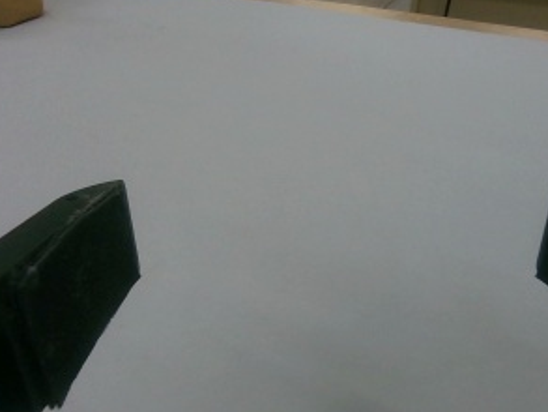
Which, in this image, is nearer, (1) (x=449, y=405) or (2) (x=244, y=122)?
(1) (x=449, y=405)

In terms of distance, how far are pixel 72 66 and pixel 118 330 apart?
0.892 feet

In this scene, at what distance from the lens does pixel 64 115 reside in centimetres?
28.8

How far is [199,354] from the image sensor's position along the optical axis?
150 millimetres

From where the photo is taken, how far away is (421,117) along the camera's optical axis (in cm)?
26.2

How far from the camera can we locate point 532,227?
0.597ft

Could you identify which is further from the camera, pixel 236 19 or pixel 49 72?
pixel 236 19

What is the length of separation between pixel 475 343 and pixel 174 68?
297 millimetres

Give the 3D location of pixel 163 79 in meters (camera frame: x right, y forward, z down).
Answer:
(-0.085, 0.323, -0.098)

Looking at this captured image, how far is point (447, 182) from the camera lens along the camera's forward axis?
0.21m

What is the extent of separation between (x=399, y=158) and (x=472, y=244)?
7.1 cm

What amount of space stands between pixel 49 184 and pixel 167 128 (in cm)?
7.6

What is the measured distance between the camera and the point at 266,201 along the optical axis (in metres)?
0.21

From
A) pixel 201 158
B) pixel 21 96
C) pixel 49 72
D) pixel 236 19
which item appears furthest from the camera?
pixel 236 19

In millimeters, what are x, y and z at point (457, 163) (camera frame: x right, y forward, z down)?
(105, 223, -24)

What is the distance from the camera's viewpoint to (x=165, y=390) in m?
0.14

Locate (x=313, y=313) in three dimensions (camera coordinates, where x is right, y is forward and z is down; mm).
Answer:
(16, 158, 42)

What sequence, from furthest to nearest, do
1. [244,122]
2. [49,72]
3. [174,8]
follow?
[174,8]
[49,72]
[244,122]

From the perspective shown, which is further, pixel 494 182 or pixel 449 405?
pixel 494 182

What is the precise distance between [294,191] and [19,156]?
6.60 inches

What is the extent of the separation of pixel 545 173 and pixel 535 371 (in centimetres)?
12.4

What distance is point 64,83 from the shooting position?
32.6 centimetres

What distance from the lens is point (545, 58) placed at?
1.053 feet
